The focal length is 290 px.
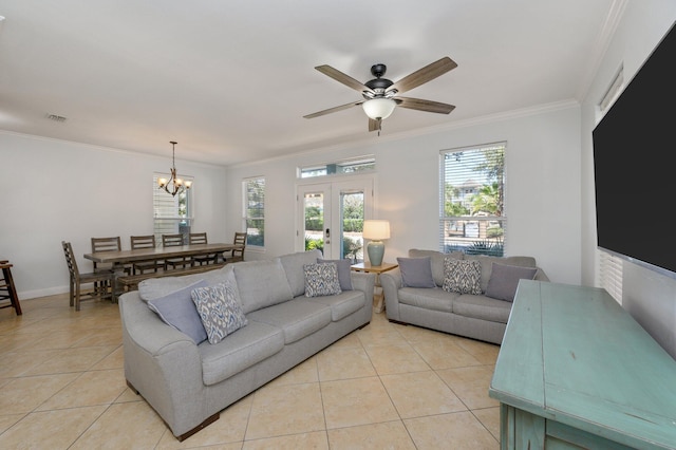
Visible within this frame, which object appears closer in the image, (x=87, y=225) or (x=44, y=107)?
(x=44, y=107)

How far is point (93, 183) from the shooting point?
5.32 m

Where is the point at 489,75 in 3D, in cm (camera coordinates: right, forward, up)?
(145, 281, 143)

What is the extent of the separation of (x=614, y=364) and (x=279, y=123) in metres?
4.07

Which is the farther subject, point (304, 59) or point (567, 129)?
point (567, 129)

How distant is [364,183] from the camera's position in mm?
5070

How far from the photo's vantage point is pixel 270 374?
232 cm

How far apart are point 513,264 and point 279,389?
2.86 meters

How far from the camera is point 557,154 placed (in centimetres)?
352

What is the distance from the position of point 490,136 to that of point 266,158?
4.43m

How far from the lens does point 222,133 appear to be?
15.1 ft

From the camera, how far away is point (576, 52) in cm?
244

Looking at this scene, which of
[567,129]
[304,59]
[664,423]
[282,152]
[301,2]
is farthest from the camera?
[282,152]

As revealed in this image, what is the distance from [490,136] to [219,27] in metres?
3.44

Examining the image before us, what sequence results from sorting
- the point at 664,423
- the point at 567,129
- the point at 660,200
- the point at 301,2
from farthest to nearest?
the point at 567,129 → the point at 301,2 → the point at 660,200 → the point at 664,423

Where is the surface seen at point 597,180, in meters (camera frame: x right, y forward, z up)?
(1.62, 1.84, 0.28)

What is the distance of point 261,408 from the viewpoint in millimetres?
2066

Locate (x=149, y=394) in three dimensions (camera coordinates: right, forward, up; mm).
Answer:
(-1252, 1947, -1126)

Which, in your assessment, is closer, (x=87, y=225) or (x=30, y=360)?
(x=30, y=360)

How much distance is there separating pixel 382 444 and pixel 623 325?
1.40m

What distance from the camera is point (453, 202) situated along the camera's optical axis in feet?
13.9

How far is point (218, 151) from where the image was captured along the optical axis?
579 cm

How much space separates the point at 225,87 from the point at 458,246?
3.60 metres
